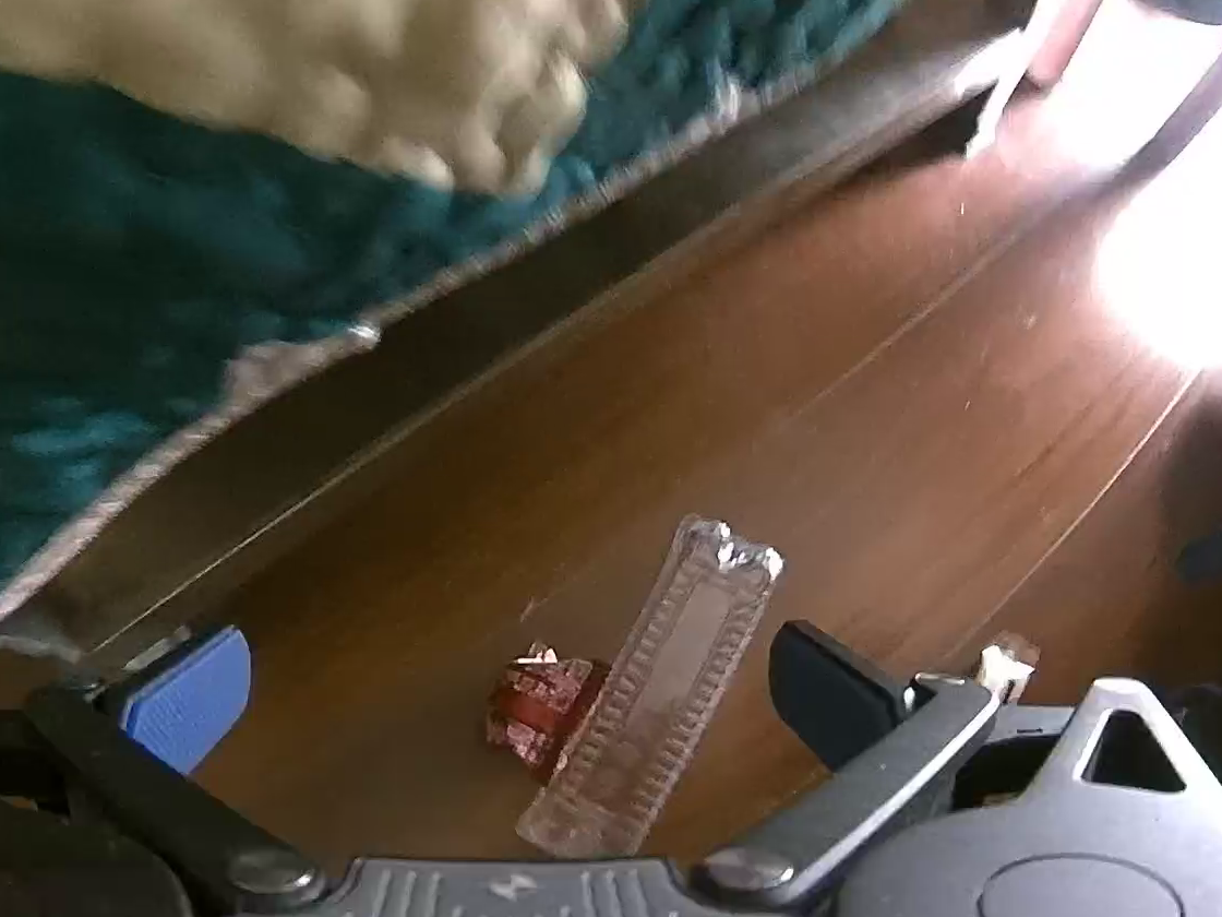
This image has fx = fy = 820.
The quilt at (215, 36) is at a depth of 10 cm.
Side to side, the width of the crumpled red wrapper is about 4 cm.
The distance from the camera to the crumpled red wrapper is 34 cm.
